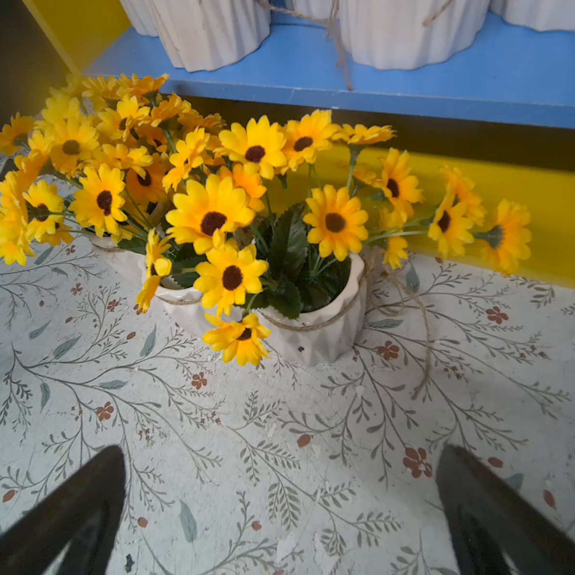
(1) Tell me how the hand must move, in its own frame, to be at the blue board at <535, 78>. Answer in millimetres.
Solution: Right by 136 millimetres; up by 102 millimetres; forward by 146 millimetres.
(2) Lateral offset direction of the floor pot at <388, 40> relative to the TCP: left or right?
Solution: Right.
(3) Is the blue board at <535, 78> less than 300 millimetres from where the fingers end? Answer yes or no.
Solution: Yes.
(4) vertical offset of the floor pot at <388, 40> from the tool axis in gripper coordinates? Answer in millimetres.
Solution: Up by 122 millimetres.
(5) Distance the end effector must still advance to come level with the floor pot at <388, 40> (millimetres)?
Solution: About 172 millimetres.
